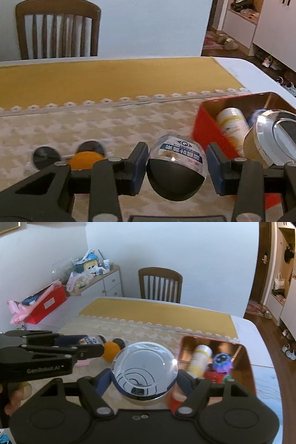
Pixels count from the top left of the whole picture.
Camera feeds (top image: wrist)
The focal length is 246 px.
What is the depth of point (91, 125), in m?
0.381
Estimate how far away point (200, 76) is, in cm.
58.3
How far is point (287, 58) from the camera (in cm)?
228.8
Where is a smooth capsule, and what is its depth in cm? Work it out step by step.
Pixel: (176, 167)
Opposite edges: (148, 160), (205, 178)
Apparent size = √((205 − 148)² + (178 − 160)²) = 60 px
Real size ≈ 3.6 cm
Depth = focal length × real size / apparent size = 246 × 3.6 / 60 = 14.8 cm
